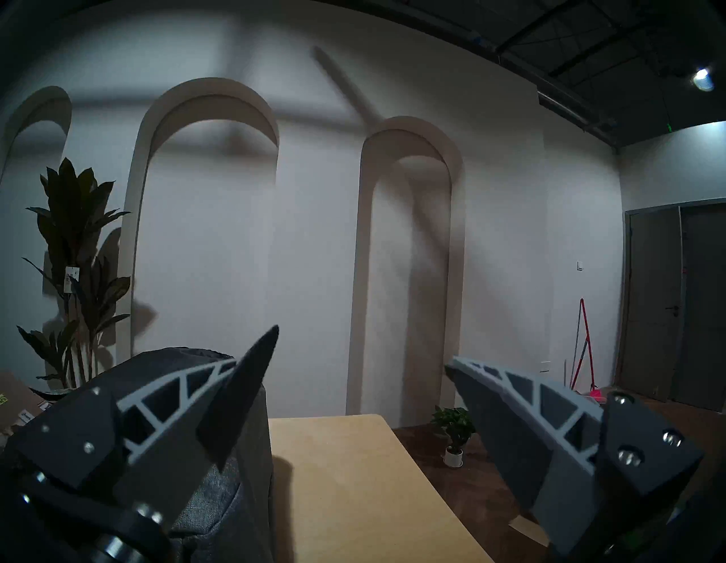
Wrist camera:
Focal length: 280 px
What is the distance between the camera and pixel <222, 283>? roughly 1.61m
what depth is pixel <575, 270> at roughly 2.50m
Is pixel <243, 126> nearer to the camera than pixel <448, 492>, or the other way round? pixel <448, 492>
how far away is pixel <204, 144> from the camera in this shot roughly 1.57m
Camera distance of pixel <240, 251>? roughly 1.64m
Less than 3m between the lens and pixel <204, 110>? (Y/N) Y
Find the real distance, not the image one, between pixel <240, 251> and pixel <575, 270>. roughly 2.98m
